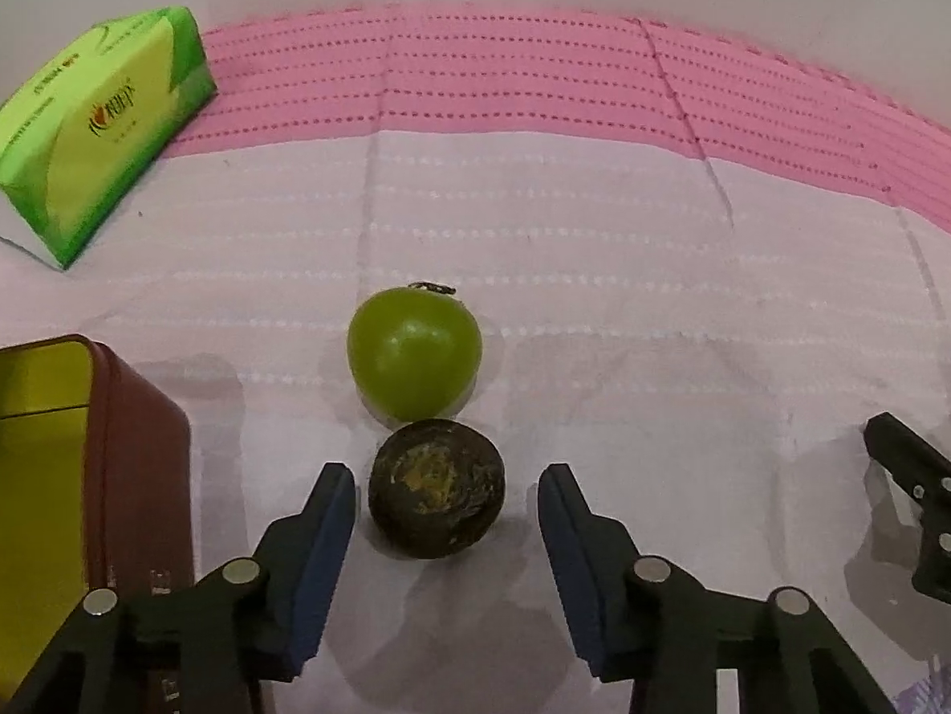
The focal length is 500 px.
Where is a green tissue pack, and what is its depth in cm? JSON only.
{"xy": [90, 132], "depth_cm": 16.3}
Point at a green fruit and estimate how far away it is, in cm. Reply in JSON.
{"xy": [414, 351], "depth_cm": 12.6}
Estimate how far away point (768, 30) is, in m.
0.249
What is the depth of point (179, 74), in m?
0.200
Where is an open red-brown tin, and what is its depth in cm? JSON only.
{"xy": [130, 446], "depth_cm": 10.9}
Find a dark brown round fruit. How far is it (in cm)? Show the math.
Location: (436, 486)
Edge pixels: (367, 489), (505, 489)
Size in the image = 505 - 367 = 138 px
True size ≈ 3.5 cm
Distance from the camera = focal length × true size / size in the image = 500 × 3.5 / 138 = 12.7 cm
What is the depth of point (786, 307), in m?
0.166
